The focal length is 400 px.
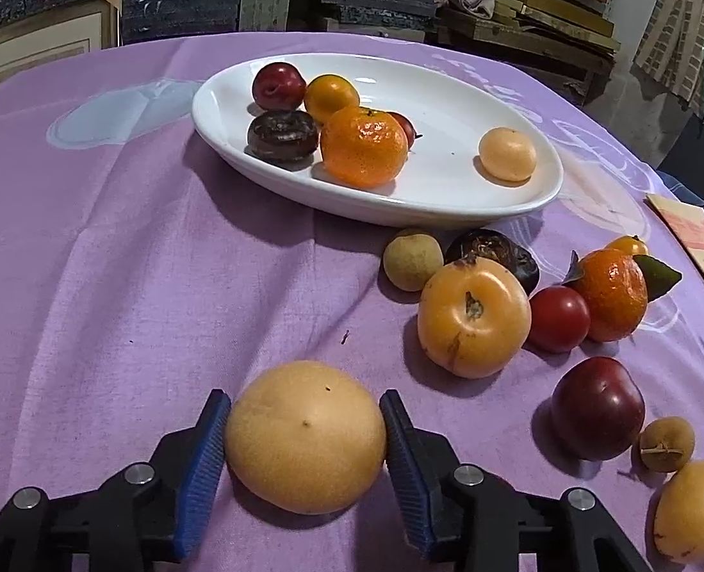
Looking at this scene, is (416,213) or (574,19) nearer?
(416,213)

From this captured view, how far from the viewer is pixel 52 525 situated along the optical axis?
5.2 centimetres

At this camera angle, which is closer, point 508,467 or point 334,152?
point 508,467

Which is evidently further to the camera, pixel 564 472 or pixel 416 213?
pixel 416 213

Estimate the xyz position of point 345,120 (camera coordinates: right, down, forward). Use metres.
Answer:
(-0.002, -0.086, 0.192)

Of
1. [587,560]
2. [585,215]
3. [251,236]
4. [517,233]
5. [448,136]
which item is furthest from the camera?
[448,136]

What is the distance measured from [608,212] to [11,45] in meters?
1.523

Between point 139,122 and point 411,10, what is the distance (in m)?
1.238

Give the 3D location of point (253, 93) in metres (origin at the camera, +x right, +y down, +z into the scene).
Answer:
(-0.068, -0.141, 0.256)

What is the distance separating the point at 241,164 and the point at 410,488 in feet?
0.503

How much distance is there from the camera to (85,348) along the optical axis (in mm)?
130

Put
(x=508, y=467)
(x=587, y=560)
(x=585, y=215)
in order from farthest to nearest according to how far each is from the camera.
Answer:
1. (x=585, y=215)
2. (x=508, y=467)
3. (x=587, y=560)

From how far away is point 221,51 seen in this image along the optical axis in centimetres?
43.7

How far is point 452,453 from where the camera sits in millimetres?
88

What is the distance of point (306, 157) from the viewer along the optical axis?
0.229 meters

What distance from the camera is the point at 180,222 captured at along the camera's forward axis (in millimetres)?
187

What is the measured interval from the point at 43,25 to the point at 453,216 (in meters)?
1.387

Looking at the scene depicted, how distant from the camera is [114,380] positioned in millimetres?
124

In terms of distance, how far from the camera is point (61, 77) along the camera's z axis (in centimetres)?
36.8

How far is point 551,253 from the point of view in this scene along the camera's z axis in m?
0.220

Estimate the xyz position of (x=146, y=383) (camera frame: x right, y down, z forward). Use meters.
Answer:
(-0.075, 0.036, 0.127)

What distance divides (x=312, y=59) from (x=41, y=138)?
0.841 ft

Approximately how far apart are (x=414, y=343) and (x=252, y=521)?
0.306ft
